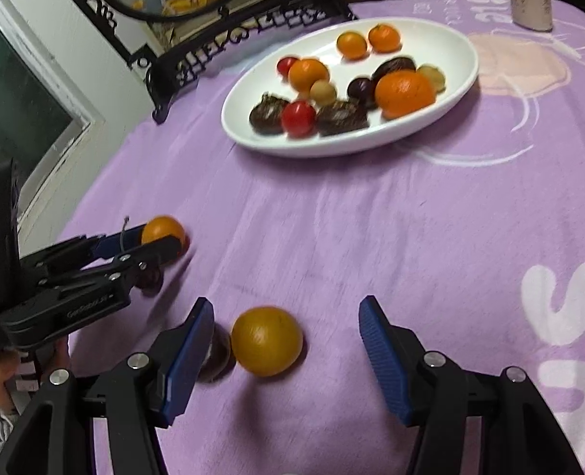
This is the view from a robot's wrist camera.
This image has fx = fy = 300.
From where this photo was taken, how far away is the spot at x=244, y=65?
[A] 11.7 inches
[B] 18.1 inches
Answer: [B]
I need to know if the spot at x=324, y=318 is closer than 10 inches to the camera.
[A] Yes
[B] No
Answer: [A]
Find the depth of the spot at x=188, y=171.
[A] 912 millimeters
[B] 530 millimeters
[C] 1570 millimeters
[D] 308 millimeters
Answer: [D]
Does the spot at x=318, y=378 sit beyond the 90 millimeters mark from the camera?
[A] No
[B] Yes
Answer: [B]
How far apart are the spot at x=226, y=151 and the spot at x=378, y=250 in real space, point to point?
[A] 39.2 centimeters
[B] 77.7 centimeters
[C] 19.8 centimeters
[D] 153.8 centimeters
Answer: [C]
